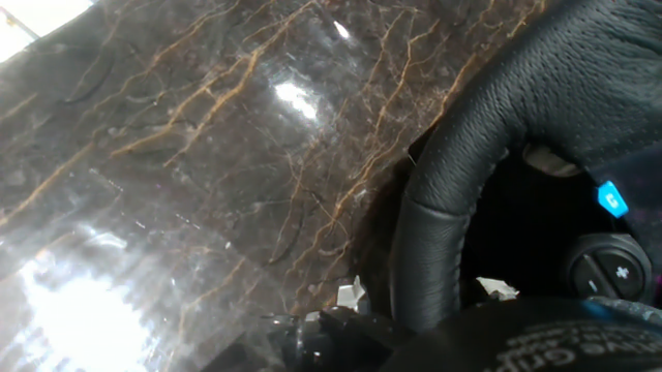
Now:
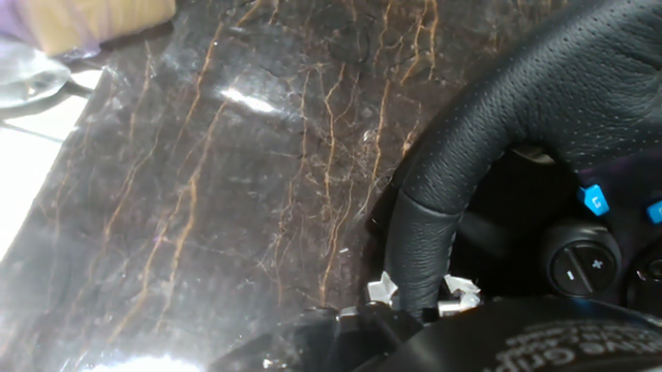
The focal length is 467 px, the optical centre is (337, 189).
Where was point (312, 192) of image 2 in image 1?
[364, 117]
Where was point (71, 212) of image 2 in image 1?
[130, 27]
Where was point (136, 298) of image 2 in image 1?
[157, 130]
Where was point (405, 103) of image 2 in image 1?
hidden
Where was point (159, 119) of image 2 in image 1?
out of view
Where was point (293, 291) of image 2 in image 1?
[309, 196]
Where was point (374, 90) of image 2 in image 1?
[459, 55]
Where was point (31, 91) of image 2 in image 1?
out of view
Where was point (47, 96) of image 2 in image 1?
out of view
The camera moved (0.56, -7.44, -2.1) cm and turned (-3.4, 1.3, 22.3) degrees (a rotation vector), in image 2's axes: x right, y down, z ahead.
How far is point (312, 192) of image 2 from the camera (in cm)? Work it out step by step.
Match in image 1: (364, 117)
Lens distortion: small
Without the rotation = (364, 117) rotated by (3.4, -1.3, -22.3) degrees = (319, 86)
Disparity in y = 86 - 192 = -106 px
Pixels from centre = 86 - 189 = -103 px
Depth = (focal length × move down - pixels from centre × move ahead) / disparity = (467 × (-7.44) - (-103) × (-2.1)) / (-106) = (-3474.48 - 216.3) / (-106) = -3690.78 / (-106) = 34.8 cm
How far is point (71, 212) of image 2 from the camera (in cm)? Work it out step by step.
Match in image 1: (130, 27)
Lens distortion: small
Without the rotation = (130, 27) rotated by (3.4, -1.3, -22.3) degrees = (61, 90)
Disparity in y = 90 - 212 = -122 px
Pixels from centre = 90 - 189 = -99 px
Depth = (focal length × move down - pixels from centre × move ahead) / disparity = (467 × (-7.44) - (-99) × (-2.1)) / (-122) = (-3474.48 - 207.9) / (-122) = -3682.38 / (-122) = 30.2 cm
